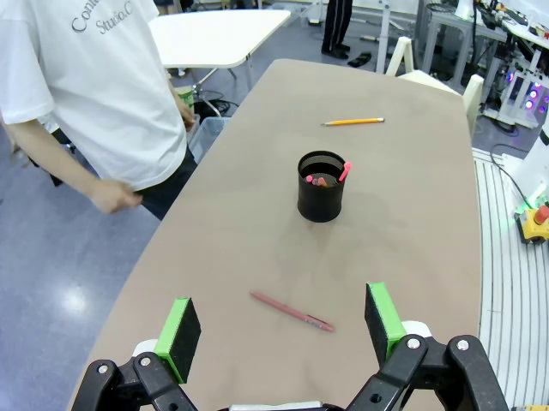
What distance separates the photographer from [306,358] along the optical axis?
0.419 metres

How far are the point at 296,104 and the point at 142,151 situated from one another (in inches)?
15.66

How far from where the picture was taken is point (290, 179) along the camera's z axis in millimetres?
622

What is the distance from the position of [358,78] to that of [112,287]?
1.562 metres

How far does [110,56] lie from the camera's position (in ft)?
1.599

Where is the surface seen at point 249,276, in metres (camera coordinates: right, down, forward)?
(-0.043, 0.108, 0.504)

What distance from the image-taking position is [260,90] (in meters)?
0.820

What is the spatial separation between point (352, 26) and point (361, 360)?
3.931m

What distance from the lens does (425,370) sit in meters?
0.087

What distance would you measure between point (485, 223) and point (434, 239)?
0.997ft

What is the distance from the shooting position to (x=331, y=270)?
502mm

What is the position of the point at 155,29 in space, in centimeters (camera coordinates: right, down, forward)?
(-58.8, -89.4, 126.9)

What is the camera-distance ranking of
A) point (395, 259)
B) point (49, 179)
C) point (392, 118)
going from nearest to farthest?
point (395, 259) → point (392, 118) → point (49, 179)

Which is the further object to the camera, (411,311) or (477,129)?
(477,129)

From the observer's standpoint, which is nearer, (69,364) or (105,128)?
(105,128)

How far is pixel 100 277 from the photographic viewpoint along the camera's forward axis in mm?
1562

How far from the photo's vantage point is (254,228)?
558mm

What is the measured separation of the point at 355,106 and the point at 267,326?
58.2 cm

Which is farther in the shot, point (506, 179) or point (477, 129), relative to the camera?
point (477, 129)

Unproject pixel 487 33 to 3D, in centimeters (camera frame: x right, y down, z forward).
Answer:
(154.5, -129.2, 161.3)

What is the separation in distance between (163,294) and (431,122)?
28.76 inches

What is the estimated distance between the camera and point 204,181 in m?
0.635

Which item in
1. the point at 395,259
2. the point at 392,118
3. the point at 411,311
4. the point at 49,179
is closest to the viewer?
the point at 411,311
